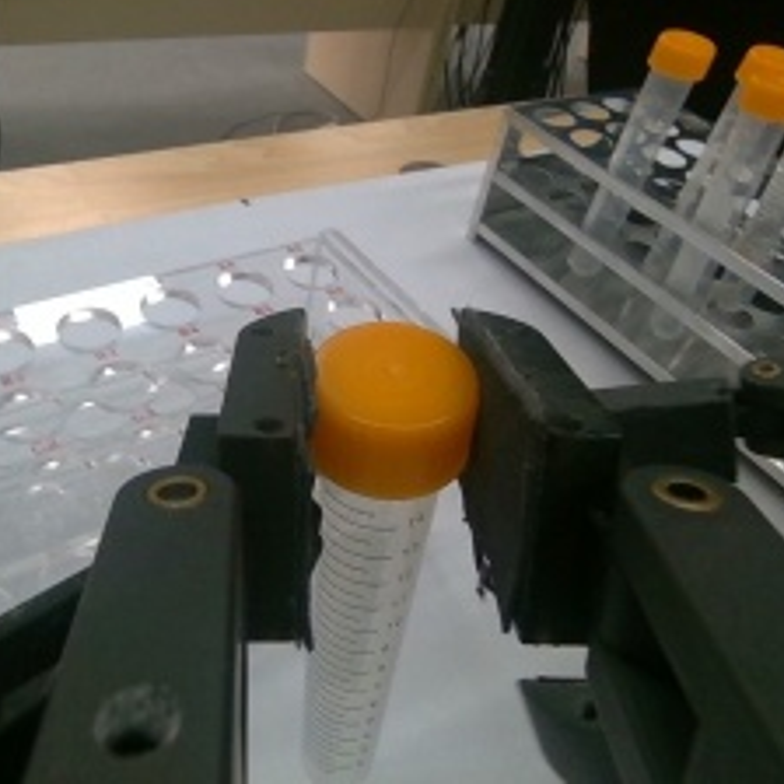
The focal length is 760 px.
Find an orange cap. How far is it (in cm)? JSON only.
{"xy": [390, 404], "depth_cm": 8.9}
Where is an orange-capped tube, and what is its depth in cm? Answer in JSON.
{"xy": [379, 453], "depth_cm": 8.5}
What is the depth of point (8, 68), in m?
2.11
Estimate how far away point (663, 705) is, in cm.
6.7
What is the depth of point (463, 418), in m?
0.09
